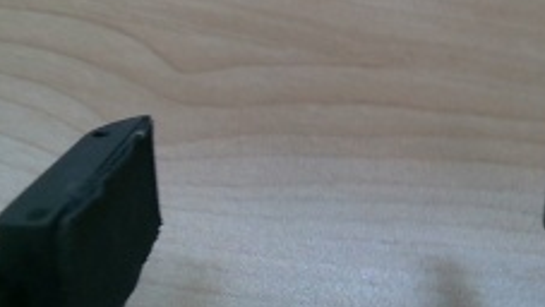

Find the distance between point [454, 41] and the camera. 6.2 in
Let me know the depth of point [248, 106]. 5.9 in
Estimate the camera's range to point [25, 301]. 2.7 in
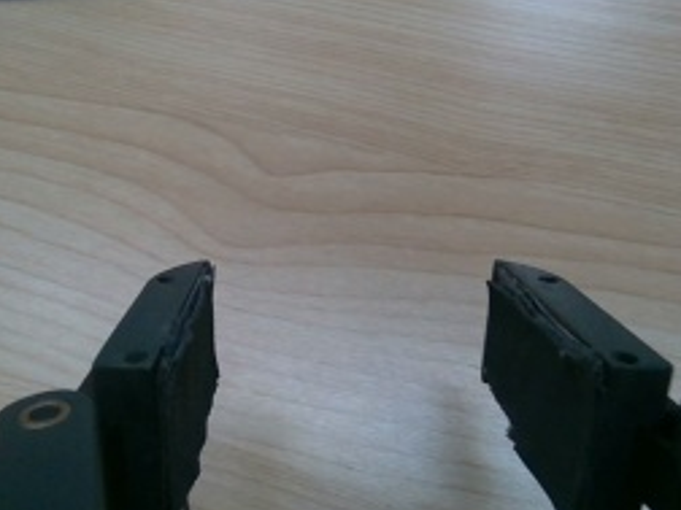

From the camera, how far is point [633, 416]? 2.8 in
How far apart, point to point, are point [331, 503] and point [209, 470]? 1.1 in
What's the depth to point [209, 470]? 4.9 in
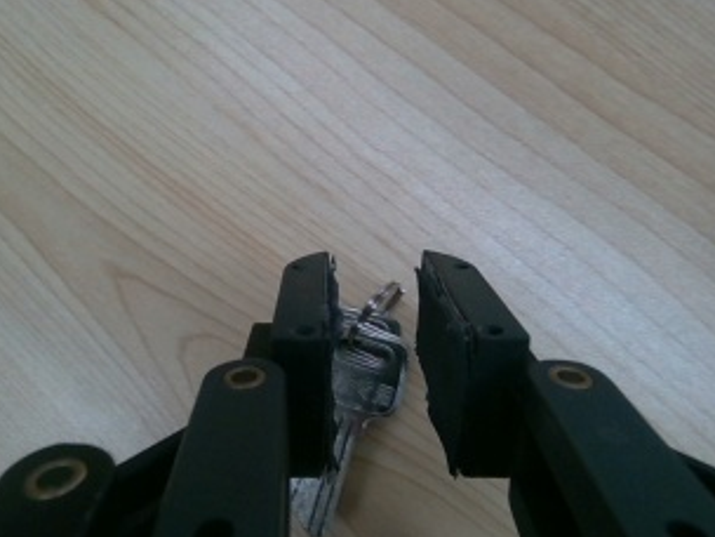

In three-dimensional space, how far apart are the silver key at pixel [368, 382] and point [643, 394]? 2.9 in
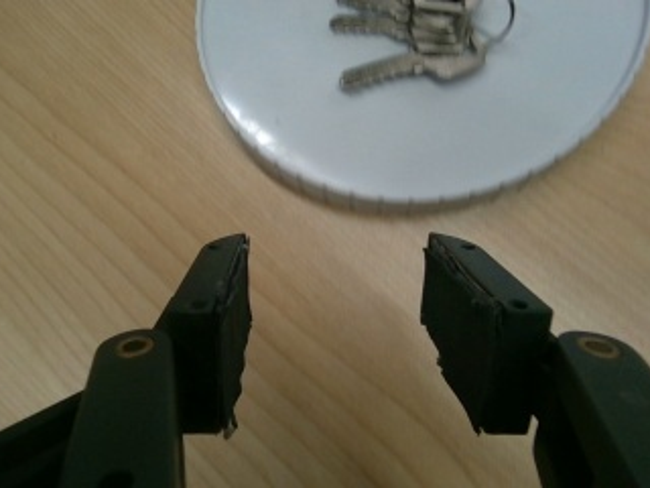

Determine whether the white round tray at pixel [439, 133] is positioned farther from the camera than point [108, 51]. No
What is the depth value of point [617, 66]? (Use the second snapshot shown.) 7.0 in
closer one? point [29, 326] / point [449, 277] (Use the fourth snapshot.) Point [449, 277]
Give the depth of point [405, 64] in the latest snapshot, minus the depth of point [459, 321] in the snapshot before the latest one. 3.3 in
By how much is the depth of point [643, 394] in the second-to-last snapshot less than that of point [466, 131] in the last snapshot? 0.9 in
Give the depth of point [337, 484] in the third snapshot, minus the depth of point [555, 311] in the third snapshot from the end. 1.9 in
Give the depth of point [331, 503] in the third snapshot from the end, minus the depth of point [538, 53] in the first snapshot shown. -1.3 in
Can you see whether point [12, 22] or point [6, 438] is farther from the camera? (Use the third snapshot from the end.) Point [12, 22]
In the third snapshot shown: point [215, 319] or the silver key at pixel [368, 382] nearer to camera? The silver key at pixel [368, 382]
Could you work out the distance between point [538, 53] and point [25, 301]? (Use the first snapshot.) 6.0 in
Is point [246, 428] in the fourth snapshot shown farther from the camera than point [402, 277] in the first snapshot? Yes
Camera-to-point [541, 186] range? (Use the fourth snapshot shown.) 6.4 in
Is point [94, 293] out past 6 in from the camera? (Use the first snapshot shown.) No
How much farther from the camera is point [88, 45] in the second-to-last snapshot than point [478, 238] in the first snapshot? 1.0 in
